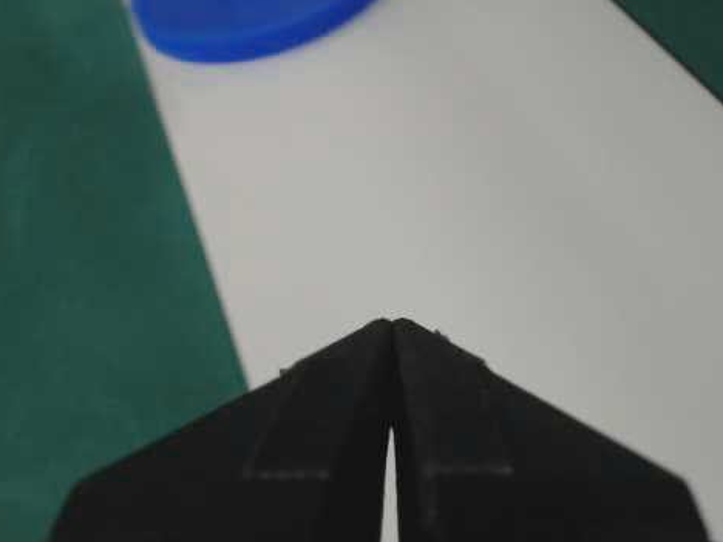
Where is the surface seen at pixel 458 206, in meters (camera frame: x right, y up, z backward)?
(0.039, 0.026, -0.407)

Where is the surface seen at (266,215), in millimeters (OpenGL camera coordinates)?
(-42, 24, -447)

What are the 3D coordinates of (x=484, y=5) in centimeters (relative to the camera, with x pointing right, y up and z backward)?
(5.9, 12.8, -48.9)

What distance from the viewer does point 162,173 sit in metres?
0.49

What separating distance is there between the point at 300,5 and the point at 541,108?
0.16 metres

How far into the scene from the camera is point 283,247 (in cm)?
42.9

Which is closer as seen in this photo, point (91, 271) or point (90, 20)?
point (91, 271)

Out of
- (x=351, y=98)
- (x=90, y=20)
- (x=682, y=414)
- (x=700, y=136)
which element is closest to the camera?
(x=682, y=414)

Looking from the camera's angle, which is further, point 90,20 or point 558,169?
point 90,20

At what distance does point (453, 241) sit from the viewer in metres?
0.40

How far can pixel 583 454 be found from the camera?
94 millimetres

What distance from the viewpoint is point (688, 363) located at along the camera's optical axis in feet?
1.06

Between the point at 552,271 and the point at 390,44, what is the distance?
17.9 cm

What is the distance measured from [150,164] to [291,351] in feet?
0.52

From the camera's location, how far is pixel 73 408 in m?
0.41

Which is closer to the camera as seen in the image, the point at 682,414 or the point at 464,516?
the point at 464,516

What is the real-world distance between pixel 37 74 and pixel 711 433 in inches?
17.75

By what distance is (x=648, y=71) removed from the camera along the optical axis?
0.42 m

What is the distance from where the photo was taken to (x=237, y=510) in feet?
0.27

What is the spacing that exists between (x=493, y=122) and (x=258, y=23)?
6.06 inches

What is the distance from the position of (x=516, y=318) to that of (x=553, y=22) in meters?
0.17

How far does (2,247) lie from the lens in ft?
1.64

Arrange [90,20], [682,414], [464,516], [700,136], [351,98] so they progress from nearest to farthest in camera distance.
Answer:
[464,516] < [682,414] < [700,136] < [351,98] < [90,20]
